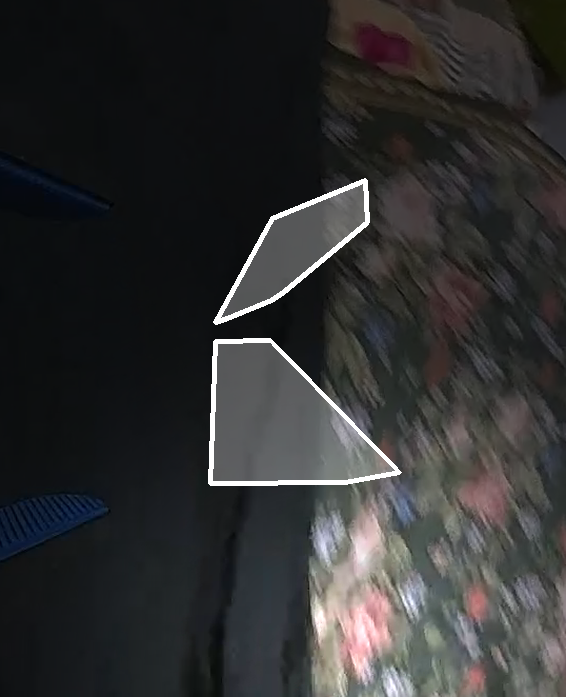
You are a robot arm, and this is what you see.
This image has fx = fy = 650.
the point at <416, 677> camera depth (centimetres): 43.8
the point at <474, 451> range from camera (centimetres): 49.1
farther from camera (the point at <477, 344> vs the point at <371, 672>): point at <477, 344>
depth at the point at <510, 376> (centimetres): 51.3
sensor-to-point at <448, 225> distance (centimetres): 49.8
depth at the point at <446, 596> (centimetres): 46.3
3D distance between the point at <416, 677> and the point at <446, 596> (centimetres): 6.7
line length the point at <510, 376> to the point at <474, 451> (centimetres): 7.2
